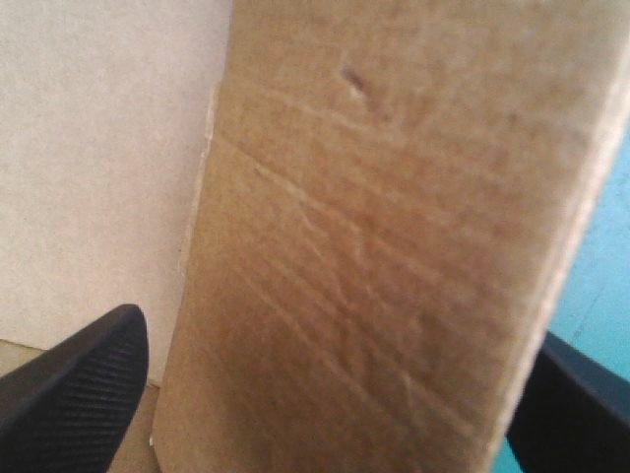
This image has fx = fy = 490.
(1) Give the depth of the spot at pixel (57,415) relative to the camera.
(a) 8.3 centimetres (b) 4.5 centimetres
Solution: a
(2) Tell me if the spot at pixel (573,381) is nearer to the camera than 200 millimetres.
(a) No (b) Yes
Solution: b
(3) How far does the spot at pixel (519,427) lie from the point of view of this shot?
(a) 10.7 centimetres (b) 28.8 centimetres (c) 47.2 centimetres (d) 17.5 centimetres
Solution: a
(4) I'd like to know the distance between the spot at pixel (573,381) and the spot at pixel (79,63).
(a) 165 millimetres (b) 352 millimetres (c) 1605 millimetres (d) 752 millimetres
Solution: a
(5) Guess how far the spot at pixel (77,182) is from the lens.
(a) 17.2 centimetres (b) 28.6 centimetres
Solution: a
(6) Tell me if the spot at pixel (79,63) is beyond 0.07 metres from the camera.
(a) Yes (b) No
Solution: a
